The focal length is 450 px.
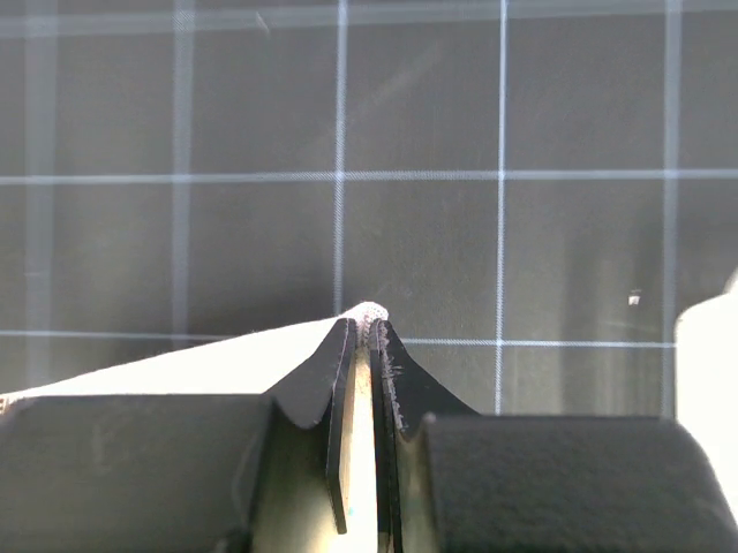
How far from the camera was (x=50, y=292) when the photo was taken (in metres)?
0.312

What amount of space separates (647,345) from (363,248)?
0.620 ft

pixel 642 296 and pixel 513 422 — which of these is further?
pixel 642 296

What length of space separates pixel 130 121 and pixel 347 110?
0.490 feet

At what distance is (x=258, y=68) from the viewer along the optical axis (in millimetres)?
299

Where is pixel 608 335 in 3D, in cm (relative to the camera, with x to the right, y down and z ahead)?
(15.0, 3.8, 28.3)

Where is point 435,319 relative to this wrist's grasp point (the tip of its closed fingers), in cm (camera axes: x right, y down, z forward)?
(4.4, 1.0, 14.2)

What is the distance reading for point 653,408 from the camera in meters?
0.281

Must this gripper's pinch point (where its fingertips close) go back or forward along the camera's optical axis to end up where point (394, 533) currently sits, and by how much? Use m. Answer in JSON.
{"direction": "back", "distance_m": 0.067}

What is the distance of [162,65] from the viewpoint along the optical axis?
30.4 centimetres

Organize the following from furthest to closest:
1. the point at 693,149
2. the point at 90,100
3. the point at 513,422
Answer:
1. the point at 90,100
2. the point at 693,149
3. the point at 513,422

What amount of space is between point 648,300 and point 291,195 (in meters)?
0.237

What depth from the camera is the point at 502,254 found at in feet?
0.944

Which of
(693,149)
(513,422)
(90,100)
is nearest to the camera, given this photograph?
(513,422)

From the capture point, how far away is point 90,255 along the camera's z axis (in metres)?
0.309

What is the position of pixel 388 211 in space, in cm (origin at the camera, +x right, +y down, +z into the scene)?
(1.1, -4.2, 29.3)

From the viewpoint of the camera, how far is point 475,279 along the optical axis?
0.289 metres

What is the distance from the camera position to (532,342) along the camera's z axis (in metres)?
0.287

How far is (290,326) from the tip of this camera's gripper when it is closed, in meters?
0.159

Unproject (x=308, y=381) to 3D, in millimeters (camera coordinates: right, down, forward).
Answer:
(-12, 21, 89)

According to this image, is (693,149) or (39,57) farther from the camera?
(39,57)

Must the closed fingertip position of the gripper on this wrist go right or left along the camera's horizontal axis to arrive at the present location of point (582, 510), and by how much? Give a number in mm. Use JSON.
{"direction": "right", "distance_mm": 17}

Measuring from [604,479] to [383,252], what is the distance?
264 millimetres

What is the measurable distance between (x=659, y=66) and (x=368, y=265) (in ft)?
0.724

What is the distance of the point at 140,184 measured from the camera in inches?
12.05

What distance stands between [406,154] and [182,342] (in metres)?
0.195

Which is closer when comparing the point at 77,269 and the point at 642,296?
the point at 642,296
